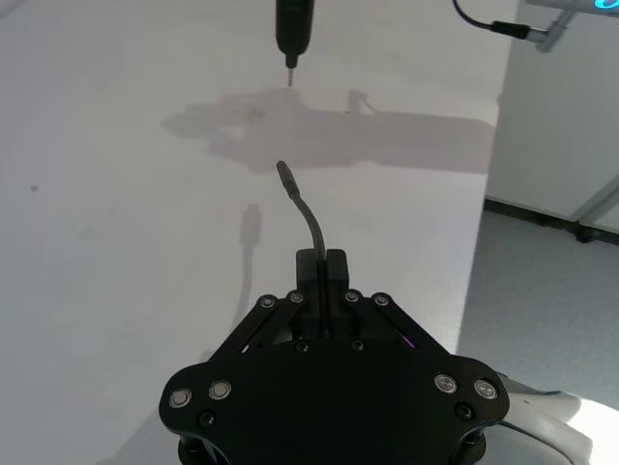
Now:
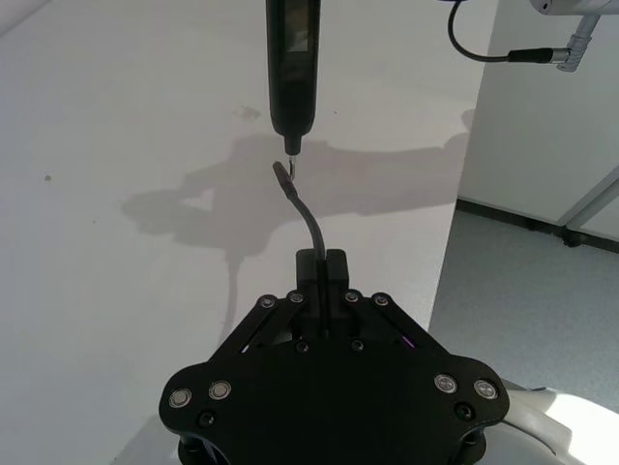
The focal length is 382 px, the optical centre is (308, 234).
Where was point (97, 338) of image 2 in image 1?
[90, 358]
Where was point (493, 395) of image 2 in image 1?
on the gripper
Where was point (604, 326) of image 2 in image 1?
[617, 325]
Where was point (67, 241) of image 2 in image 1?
[58, 250]
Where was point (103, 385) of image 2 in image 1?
[96, 411]
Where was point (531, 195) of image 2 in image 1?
[543, 190]
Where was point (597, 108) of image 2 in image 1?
[616, 99]
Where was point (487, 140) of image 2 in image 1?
[499, 134]
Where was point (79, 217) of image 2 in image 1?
[72, 224]
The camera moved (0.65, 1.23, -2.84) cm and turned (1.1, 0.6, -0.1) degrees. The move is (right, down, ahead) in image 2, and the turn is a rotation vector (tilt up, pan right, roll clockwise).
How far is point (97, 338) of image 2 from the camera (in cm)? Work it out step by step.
Match in image 1: (90, 358)
Lens distortion: small
Corrected for the turn = (90, 358) rotated by (-1.1, -0.6, 0.1) degrees = (83, 367)
Parallax in y = 367 - 338 = 29 px
Pixels from centre = 367 - 234 = 133 px
Depth = (focal length * move down - pixels from centre * move ahead) / parallax = (382 * 1.23 - 133 * (-2.84)) / 29 = (469.86 - (-377.72)) / 29 = 847.58 / 29 = 29.2 cm
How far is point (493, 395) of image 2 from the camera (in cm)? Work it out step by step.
Match in image 1: it moves with the camera, so can't triangulate
Estimated depth: about 10.4 cm
